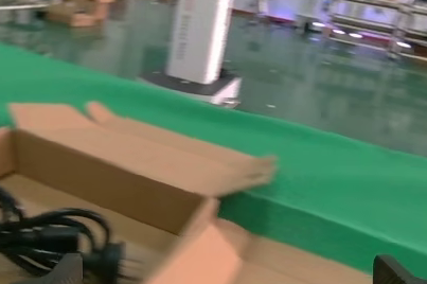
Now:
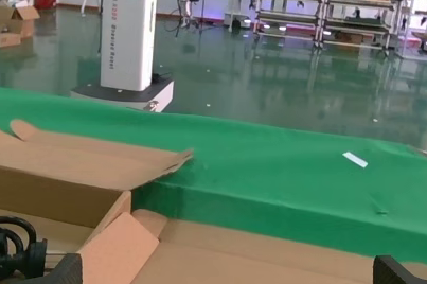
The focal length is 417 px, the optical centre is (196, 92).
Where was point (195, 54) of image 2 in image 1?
[260, 53]
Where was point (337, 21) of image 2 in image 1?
[418, 34]
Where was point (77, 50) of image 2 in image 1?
[146, 36]
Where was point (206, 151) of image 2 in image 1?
[288, 160]
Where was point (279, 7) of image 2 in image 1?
[355, 13]
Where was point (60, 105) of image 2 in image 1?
[135, 91]
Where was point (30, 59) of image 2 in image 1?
[99, 41]
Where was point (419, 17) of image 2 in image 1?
out of view
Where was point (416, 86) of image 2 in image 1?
out of view
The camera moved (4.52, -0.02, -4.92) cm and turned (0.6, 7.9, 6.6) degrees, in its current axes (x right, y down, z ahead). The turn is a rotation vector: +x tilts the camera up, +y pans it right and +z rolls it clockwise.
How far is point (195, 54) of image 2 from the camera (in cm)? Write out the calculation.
Match in image 1: (260, 53)
Lens distortion: small
Corrected for the turn = (260, 53) rotated by (-0.6, -7.9, -6.6) degrees = (198, 54)
Parallax in x = 198 - 195 = 3 px, too small to triangulate
Depth by eye ≈ 480.4 cm
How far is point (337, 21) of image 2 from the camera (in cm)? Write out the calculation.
Match in image 1: (418, 34)
Lens distortion: small
Corrected for the turn = (418, 34) rotated by (-0.6, -7.9, -6.6) degrees = (341, 21)
Parallax in x = 341 - 337 = 4 px, too small to triangulate
Depth by eye ≈ 581.9 cm
